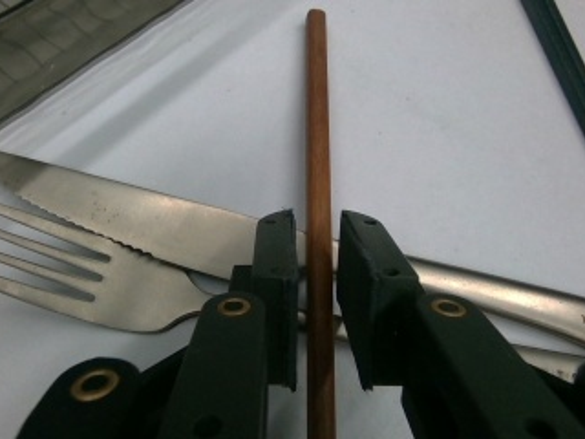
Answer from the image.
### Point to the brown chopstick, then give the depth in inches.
(x=317, y=117), 6 inches

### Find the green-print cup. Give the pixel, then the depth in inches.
not found

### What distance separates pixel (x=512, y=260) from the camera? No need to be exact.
5 inches

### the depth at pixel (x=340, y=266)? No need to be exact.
4 inches

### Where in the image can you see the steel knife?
(x=121, y=214)

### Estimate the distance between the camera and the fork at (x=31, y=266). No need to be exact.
4 inches

